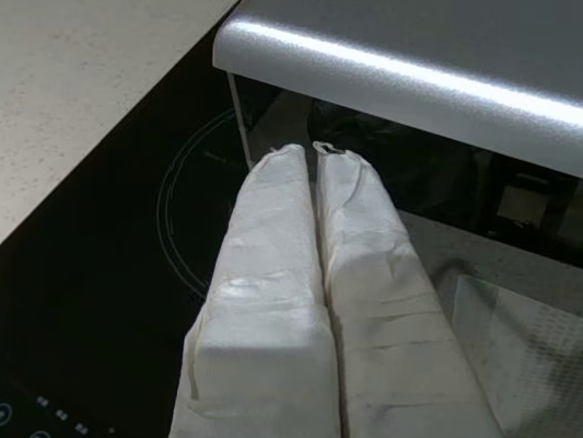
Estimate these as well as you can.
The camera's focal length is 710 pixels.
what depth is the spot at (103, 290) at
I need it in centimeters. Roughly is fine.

41 cm

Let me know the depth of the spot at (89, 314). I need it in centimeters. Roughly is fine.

40 cm

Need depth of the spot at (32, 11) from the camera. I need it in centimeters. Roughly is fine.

60 cm

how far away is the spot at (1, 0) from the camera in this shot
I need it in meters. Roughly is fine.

0.61 m

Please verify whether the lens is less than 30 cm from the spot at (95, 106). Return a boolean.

False

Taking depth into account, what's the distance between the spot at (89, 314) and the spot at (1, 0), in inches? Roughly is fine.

14 in

